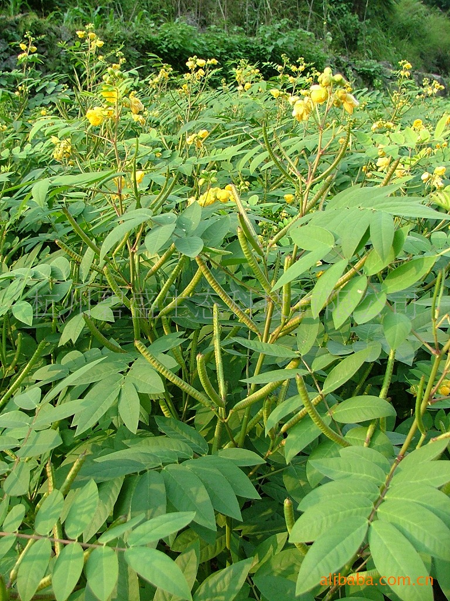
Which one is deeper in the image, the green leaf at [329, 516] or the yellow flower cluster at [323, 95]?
The yellow flower cluster.
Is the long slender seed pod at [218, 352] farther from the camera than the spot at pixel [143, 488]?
Yes.
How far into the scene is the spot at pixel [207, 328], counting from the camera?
90.3 cm.
